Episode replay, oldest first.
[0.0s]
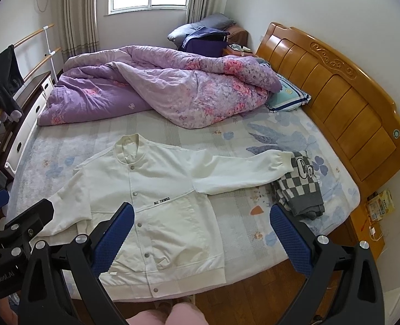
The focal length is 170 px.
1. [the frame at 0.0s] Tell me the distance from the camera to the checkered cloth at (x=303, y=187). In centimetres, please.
approx. 70cm
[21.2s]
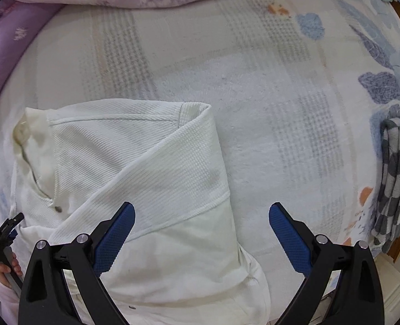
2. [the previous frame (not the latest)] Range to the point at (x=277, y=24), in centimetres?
approx. 124cm
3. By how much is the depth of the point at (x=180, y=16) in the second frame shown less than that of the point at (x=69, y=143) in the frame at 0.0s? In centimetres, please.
55cm
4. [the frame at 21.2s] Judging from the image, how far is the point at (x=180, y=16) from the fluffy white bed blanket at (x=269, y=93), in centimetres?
approx. 17cm
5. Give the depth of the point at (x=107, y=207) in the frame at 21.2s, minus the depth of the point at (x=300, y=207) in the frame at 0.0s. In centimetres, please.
-45cm
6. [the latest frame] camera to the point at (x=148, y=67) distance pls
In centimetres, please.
approx. 20cm
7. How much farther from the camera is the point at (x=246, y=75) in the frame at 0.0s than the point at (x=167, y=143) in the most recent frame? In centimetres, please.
73cm
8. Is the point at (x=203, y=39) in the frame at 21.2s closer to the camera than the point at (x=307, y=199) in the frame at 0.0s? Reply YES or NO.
YES
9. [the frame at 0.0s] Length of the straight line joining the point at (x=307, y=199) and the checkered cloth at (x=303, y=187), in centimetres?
approx. 7cm
